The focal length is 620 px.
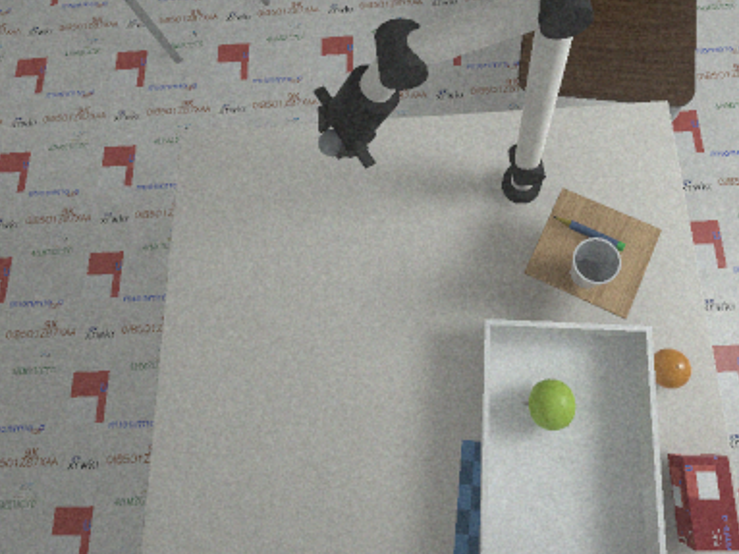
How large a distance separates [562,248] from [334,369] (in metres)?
0.435

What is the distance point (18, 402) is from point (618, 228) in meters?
1.848

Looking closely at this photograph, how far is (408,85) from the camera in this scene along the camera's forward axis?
675mm

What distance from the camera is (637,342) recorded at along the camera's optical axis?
1.004m

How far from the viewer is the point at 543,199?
109.9 centimetres

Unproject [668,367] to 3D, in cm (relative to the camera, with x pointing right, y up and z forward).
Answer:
(46.9, -14.0, 95.6)

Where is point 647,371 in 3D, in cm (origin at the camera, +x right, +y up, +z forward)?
(43.1, -14.5, 95.0)

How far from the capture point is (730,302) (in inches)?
69.28

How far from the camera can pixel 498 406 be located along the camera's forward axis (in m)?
1.035

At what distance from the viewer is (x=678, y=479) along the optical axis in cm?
94.1

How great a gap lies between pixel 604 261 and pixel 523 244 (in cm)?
18.5

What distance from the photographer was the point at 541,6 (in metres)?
0.573

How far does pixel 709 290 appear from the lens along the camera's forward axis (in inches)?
69.89

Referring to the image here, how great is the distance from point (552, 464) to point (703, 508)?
219mm

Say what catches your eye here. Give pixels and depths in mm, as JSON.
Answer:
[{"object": "box", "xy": [705, 502], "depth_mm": 897}, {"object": "cup", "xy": [595, 263], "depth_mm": 959}]
